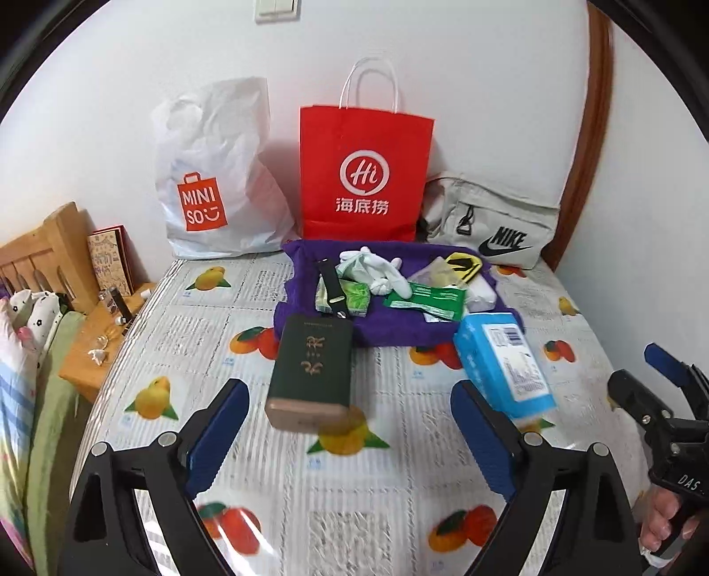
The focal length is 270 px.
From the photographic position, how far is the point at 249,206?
39.6 centimetres

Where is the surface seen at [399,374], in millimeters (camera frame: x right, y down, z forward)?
(63, 85, 339)

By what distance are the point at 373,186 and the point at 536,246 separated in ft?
1.31

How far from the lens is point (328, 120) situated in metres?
0.37

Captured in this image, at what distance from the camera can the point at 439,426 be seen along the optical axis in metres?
0.29

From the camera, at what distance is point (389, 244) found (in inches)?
19.50

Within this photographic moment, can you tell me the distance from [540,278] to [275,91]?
72.8cm

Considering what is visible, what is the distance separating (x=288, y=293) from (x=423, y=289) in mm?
207

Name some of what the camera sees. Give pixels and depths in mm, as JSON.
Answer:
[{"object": "dark green box", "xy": [309, 367], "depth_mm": 263}]

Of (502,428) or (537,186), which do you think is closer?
(502,428)

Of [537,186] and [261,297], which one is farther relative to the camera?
[537,186]

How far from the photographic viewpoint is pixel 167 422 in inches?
9.85

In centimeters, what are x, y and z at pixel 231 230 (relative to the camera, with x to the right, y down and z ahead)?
(-20.2, -13.2, 42.0)

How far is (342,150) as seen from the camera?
0.41 metres

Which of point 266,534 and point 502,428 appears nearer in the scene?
point 502,428

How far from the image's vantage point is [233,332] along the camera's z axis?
14.27 inches

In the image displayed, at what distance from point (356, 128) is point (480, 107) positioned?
32.5 centimetres

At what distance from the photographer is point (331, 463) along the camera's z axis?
24.8 centimetres
